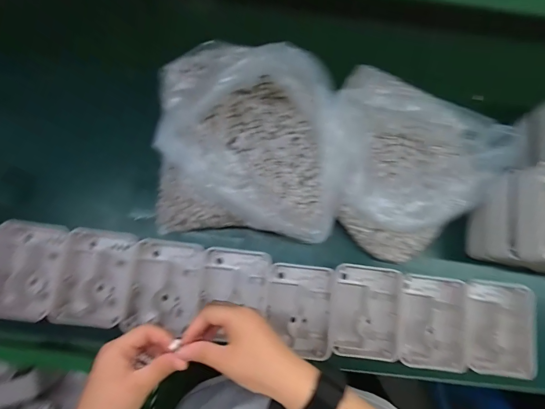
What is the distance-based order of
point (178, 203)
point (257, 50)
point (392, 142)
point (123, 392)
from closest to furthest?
point (123, 392), point (257, 50), point (178, 203), point (392, 142)

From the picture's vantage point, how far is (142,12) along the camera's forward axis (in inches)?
43.25

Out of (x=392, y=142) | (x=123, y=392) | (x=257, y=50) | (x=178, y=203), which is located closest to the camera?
(x=123, y=392)

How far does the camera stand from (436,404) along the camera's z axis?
3.378 ft

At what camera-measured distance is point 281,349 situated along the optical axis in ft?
0.91

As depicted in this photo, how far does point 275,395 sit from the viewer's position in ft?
0.88

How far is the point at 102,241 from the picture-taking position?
1.628ft

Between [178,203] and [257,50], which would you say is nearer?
[257,50]

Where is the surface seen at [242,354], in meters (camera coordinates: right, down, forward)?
(-0.026, 0.133, 0.279)

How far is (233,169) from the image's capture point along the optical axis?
1.402ft

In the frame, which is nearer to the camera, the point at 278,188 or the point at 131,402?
the point at 131,402

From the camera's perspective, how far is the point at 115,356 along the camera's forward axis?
0.29 metres

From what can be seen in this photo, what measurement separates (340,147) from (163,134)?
0.23 m

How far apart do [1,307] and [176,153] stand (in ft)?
1.07

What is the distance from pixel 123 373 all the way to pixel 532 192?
0.51 m

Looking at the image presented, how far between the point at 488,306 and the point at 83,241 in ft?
2.00

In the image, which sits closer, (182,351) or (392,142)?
(182,351)

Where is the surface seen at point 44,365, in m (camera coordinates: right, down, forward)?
(-0.434, 0.307, 0.619)

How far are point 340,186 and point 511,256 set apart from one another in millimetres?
248

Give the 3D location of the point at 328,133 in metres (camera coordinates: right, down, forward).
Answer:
(0.075, -0.094, 0.408)

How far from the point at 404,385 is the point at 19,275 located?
1142 mm

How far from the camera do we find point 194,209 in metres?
0.45

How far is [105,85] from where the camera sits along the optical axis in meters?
1.04
